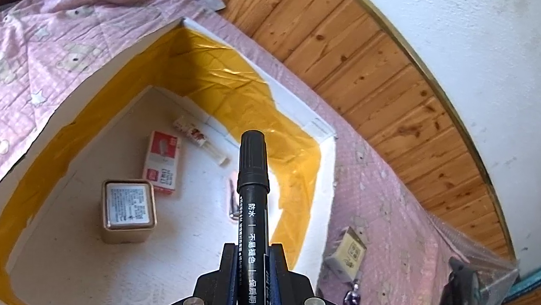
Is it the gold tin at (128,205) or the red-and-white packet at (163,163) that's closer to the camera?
The gold tin.

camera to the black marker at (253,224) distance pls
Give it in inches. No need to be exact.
Roughly 5in.

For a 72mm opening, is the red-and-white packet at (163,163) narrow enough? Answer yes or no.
Yes.

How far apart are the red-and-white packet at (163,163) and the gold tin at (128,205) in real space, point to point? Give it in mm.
Roughly 83mm.

